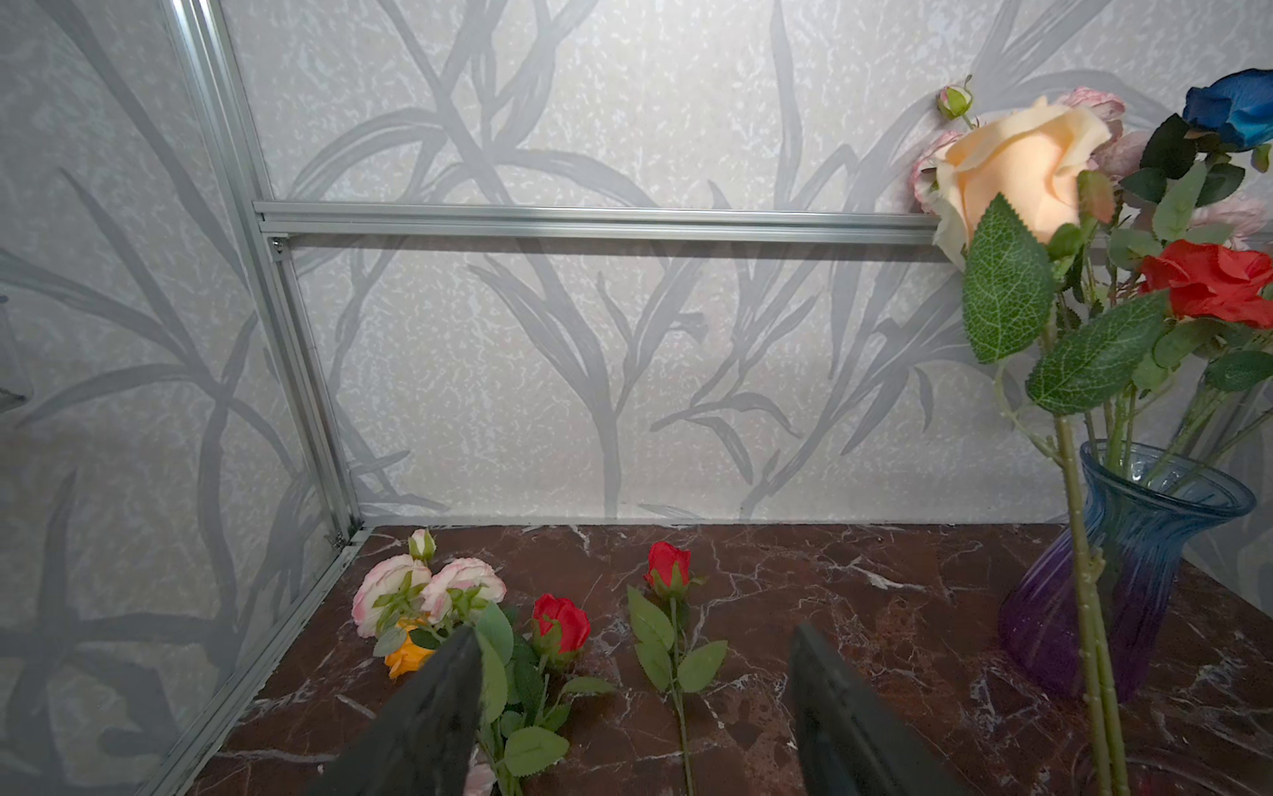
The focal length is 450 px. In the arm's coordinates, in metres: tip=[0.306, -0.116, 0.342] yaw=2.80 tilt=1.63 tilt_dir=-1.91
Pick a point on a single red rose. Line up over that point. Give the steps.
Single red rose: at (667, 564)
Where the gripper would land: below the image
Offset right in the image: about 0.050 m
Offset up in the image: about 0.337 m
Image right, in the arm's axes = (cos(yaw), sin(yaw)) = (cos(2.80), sin(2.80)) = (-0.942, 0.335)
Image up, in the arm's axes = (-sin(yaw), cos(yaw)) = (-0.335, -0.942)
Move = offset right * image right + offset up * image up = 0.050 * (-0.942, 0.335) + 0.337 * (-0.335, -0.942) = (-0.160, -0.301) m
Goal = tip + move = (0.306, -0.116) + (-0.160, -0.301) = (0.146, -0.417) m
Distance to move = sqrt((-0.160)^2 + (-0.301)^2) = 0.341 m
Already lined up (within 0.02 m)? 0.341 >= 0.02, so no
